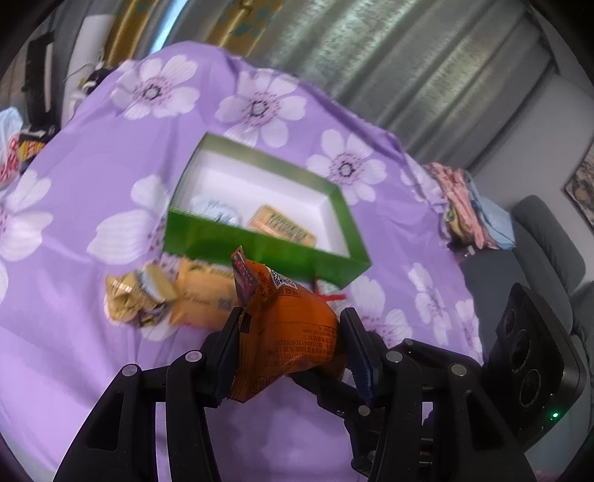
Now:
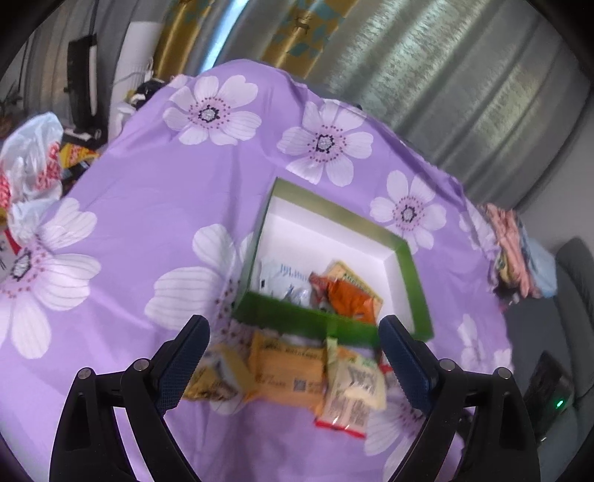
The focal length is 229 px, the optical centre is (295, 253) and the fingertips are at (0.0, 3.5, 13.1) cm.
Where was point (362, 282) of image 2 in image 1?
[292, 222]
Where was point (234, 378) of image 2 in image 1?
[154, 286]
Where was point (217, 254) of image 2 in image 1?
[151, 198]
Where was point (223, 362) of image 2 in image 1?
[145, 273]
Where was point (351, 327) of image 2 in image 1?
[280, 248]
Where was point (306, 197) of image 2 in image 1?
[234, 149]
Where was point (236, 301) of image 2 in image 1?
[166, 232]
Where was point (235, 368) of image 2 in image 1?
[158, 281]
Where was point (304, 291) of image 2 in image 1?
[233, 218]
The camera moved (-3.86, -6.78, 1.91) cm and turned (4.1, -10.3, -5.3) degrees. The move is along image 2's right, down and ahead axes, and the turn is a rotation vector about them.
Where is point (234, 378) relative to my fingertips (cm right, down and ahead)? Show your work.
Same point in image 1: (154, 286)
Lens distortion: too large to triangulate
Estimated depth ≈ 15.4 cm
Right of the camera ≈ -4.7 cm
Down from the camera ≈ 9.7 cm
Offset = (right, down, depth) - fingertips = (-4.7, 9.7, 15.4) - (0.0, 3.5, 13.1) = (-4.7, 6.2, 2.3) cm
Between the fingers? no
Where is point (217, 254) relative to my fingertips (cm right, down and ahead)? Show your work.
Same point in image 1: (151, 198)
Lens distortion: too large to triangulate
Estimated depth ≈ 26.3 cm
Right of the camera ≈ -9.2 cm
Down from the camera ≈ 0.1 cm
Offset = (right, down, depth) - fingertips = (-9.2, 0.1, 26.3) - (0.0, 3.5, 13.1) = (-9.2, -3.4, 13.2) cm
Between the fingers? no
